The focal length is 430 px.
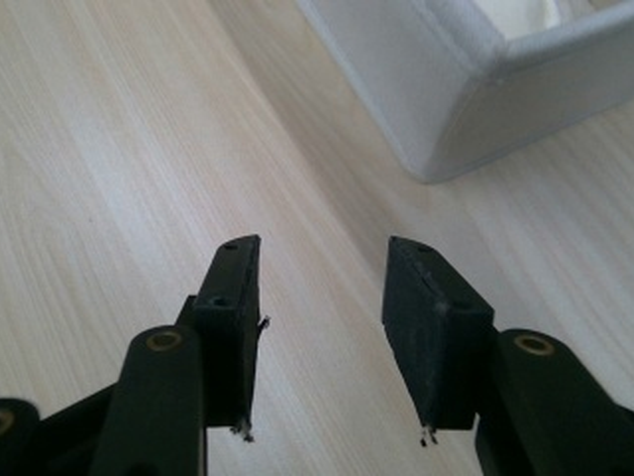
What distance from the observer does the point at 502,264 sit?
0.629 feet

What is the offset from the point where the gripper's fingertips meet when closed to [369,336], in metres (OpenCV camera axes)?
(0.024, 0.037, 0.080)

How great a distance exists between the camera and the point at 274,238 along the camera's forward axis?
20.2 centimetres

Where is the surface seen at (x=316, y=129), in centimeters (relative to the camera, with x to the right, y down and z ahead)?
(-0.1, -5.2, 20.6)

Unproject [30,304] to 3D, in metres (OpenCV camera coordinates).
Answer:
(-0.147, 0.034, 0.209)

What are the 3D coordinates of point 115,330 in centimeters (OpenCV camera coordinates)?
(-9.8, 4.5, 20.3)

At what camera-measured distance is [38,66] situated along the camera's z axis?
22.6 centimetres

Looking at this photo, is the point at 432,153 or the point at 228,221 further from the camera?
the point at 228,221

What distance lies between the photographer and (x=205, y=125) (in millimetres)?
212

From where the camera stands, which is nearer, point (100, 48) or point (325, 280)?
point (325, 280)

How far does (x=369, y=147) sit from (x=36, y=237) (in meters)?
0.176

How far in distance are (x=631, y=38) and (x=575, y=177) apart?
0.093 m

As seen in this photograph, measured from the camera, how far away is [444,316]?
0.237ft

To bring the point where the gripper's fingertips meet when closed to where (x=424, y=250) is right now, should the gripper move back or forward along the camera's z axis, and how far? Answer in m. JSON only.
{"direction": "back", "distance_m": 0.017}

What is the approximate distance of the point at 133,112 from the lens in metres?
0.217

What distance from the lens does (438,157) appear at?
0.160 m

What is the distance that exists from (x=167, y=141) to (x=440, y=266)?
0.556 feet

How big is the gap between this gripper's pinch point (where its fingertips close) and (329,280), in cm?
8.6

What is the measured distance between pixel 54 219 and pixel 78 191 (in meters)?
0.019

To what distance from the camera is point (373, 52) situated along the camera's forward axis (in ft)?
0.533

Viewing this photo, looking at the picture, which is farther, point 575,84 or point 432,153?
point 432,153

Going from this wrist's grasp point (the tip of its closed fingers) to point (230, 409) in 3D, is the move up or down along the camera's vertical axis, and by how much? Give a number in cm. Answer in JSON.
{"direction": "down", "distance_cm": 2.4}

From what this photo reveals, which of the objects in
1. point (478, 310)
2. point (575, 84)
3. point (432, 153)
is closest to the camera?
point (478, 310)

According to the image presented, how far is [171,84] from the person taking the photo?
21.7cm

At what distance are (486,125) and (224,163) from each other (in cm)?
12.0

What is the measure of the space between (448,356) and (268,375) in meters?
0.136

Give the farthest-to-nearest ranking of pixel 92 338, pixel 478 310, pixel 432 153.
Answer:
pixel 92 338
pixel 432 153
pixel 478 310
